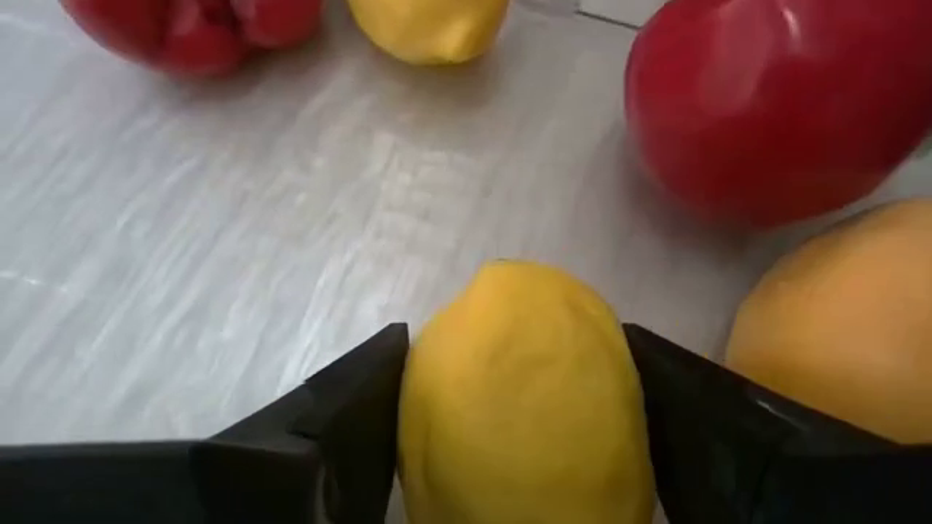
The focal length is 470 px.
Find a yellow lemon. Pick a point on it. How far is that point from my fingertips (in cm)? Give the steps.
Where the fingertips would meet: at (514, 349), depth ≈ 11.0 cm
Yellow lemon: at (523, 392), depth ≈ 7.6 cm
Ahead = object depth − fingertip depth = 7.6 − 11.0 = -3.4 cm
Right of the fingertips ≈ -0.2 cm
Down from the fingertips ≈ 0.1 cm
Straight-line distance = √(ahead² + right² + down²) = √((-3.4)² + (-0.2)² + 0.1²) = 3.4 cm
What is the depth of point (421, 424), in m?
0.081
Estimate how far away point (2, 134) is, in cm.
14.0
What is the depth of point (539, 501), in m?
0.072
